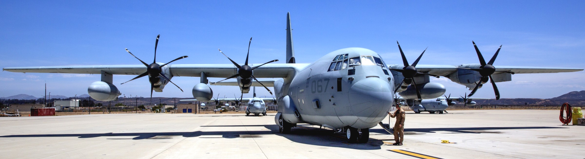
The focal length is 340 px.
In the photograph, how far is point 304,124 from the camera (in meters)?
25.4

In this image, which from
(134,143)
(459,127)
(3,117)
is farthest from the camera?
(3,117)

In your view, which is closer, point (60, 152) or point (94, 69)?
point (60, 152)

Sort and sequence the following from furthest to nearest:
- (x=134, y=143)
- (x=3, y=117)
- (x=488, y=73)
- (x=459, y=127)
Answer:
(x=3, y=117)
(x=459, y=127)
(x=488, y=73)
(x=134, y=143)

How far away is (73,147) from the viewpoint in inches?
423

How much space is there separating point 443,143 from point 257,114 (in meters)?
40.9

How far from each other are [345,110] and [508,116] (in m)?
39.0

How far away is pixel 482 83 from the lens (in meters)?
17.5

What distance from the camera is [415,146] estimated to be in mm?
10336

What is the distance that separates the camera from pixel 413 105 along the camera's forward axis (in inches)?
781

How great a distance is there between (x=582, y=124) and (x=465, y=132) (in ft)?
36.4

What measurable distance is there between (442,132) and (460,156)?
8763 mm

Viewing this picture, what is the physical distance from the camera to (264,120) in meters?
34.1

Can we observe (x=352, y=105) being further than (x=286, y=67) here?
No

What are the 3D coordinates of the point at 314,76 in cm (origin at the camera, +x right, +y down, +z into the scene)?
(84, -12, 1266)

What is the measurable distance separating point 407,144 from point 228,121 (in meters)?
22.2

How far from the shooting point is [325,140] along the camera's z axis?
41.5 feet

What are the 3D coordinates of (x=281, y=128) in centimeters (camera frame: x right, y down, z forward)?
(-52, 234, 1603)

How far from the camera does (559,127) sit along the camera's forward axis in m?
19.0

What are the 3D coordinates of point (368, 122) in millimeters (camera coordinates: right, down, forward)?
(2332, 1330, 10344)

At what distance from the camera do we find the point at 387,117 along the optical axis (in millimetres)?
36906

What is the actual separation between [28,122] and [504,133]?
37.9 m

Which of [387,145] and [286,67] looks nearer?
[387,145]
